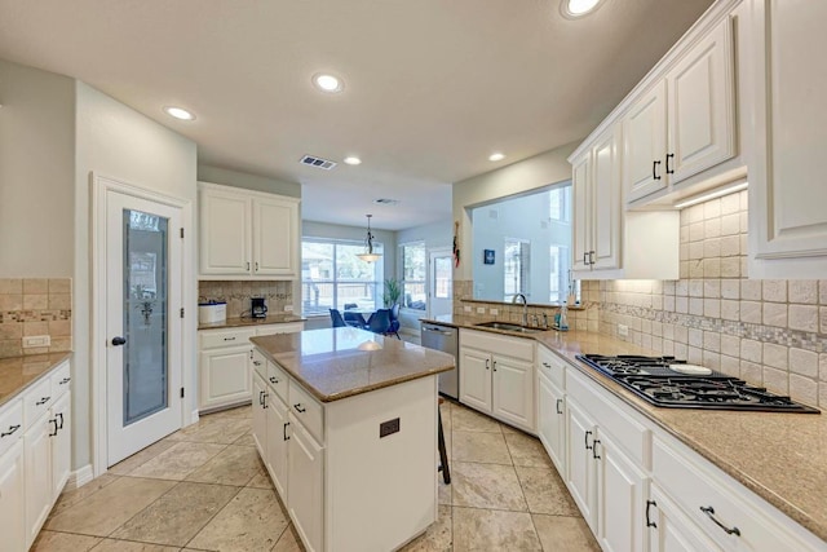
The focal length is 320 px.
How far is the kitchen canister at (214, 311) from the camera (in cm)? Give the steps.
Edges: (198, 313), (226, 313)
Physical size ≈ 29.9 cm
Size in pixels = 226 − 198 = 28 px
Distance from the camera = focal length × physical size / size in pixels = 320 × 29.9 / 28 = 341.7 cm
